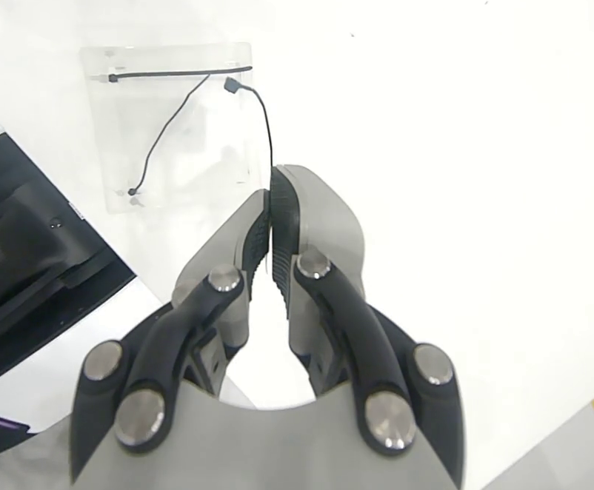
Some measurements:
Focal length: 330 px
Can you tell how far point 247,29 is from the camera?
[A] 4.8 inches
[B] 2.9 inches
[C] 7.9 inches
[C] 7.9 inches
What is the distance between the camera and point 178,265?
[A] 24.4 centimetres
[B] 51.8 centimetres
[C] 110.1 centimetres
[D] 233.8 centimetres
[A] 24.4 centimetres
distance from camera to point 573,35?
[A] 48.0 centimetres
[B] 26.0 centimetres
[B] 26.0 centimetres
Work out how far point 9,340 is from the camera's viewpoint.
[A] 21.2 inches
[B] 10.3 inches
[A] 21.2 inches
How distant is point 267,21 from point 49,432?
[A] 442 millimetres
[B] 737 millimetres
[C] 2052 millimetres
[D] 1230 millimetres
[D] 1230 millimetres
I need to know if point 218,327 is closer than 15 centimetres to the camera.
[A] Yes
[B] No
[A] Yes
